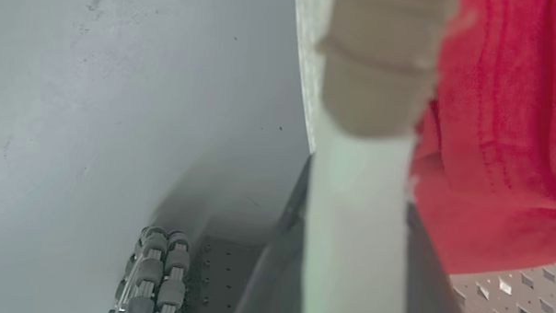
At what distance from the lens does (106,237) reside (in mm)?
503

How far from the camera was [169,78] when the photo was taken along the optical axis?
43.1cm

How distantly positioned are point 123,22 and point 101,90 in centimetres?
6.6

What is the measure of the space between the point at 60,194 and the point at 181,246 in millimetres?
136

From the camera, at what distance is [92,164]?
464 mm

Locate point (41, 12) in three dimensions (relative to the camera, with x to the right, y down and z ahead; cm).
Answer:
(-19.2, -11.9, 39.9)

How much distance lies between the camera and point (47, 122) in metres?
0.442

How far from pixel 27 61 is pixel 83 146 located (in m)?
0.088

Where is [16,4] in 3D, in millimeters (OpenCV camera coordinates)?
(-211, -124, 395)

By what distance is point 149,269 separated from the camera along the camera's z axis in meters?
0.388

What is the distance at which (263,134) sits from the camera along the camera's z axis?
46.6 cm

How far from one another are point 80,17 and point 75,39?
0.020 metres

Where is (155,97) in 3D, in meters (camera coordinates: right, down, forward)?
(-0.111, -0.055, 0.438)

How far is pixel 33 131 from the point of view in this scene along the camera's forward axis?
0.445 m

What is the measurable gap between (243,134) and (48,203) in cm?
19.8

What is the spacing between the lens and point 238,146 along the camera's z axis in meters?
0.469

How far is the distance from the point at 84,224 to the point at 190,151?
0.431 feet

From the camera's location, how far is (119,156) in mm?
463
